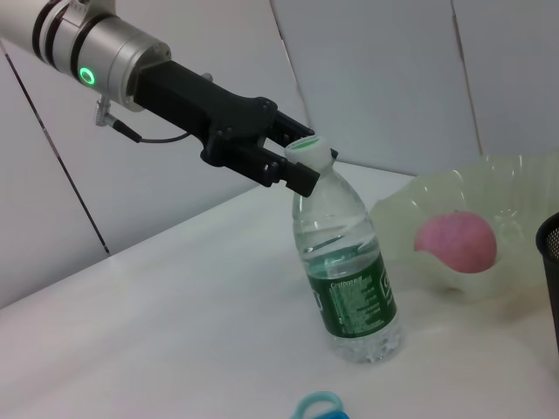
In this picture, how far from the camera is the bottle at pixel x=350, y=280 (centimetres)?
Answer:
About 38.3 cm
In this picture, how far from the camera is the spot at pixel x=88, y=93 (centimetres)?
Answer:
About 80.6 cm
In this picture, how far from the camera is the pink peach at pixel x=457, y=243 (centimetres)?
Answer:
About 44.4 cm
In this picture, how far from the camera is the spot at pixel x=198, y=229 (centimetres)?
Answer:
About 82.9 cm
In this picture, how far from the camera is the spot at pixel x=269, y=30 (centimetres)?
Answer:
About 88.6 cm
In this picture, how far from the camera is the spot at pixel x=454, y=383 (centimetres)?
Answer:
About 36.9 cm
